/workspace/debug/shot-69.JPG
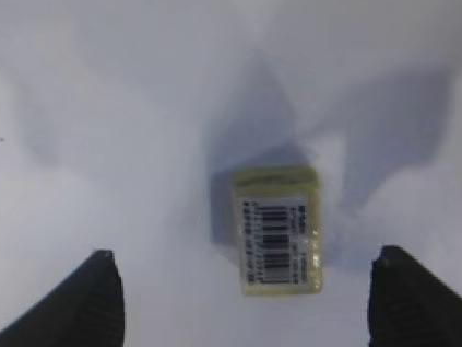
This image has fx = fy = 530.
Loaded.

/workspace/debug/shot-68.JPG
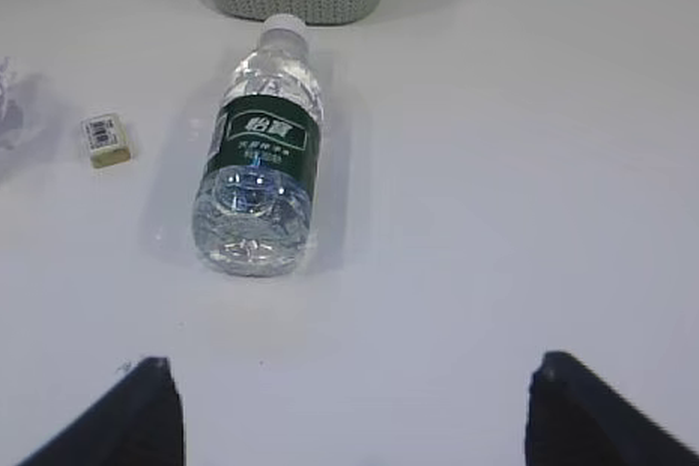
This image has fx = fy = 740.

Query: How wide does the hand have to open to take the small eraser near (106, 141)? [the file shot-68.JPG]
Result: approximately 22 mm
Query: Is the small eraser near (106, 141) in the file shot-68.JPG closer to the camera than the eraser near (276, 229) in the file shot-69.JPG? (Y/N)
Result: N
